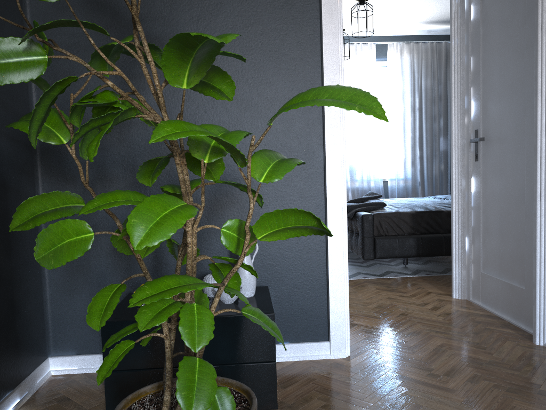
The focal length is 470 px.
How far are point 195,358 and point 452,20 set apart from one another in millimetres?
3047

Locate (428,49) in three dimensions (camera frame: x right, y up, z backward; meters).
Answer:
(2.25, 2.35, -6.84)

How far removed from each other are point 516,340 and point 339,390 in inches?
44.3

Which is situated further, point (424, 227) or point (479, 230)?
point (424, 227)

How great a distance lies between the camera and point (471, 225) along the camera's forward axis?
10.7 ft

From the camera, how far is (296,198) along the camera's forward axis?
2307 millimetres

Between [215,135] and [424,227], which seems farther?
[424,227]

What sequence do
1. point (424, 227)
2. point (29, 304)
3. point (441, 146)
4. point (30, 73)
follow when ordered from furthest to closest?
point (441, 146)
point (424, 227)
point (29, 304)
point (30, 73)

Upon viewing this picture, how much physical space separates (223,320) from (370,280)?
8.10 feet

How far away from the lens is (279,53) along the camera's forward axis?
88.6 inches

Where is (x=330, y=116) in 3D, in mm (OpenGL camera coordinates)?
(275, 456, -2250)

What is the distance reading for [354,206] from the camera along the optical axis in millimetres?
4418

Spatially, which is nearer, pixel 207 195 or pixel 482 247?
pixel 207 195

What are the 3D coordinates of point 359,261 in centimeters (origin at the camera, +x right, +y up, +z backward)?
(90, -51, -493)

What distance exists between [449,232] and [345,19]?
3558 millimetres

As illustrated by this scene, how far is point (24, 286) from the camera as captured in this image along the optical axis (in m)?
2.06

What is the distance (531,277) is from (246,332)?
172 cm

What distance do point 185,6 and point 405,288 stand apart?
2.60 metres

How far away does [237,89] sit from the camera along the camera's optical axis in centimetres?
225

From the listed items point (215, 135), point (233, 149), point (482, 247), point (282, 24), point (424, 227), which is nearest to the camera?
point (215, 135)

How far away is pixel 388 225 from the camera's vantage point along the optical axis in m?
4.23

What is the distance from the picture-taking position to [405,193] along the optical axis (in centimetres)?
696

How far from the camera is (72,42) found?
219cm
